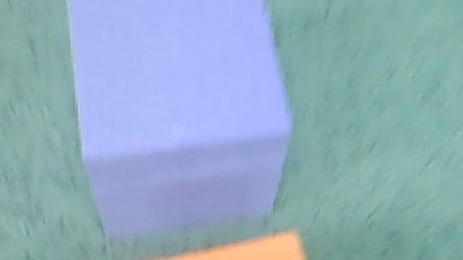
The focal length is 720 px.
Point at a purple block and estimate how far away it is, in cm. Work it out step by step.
Location: (182, 109)
Endpoints: (79, 112), (283, 85)
Size in pixels = sqrt((283 - 79)^2 + (112 - 85)^2) = 206 px
True size ≈ 6.0 cm
Distance from the camera = focal length * true size / size in pixels = 720 * 6.0 / 206 = 21.0 cm
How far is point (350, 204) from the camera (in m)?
0.268
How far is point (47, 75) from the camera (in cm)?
28.2
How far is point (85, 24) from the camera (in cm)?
22.0
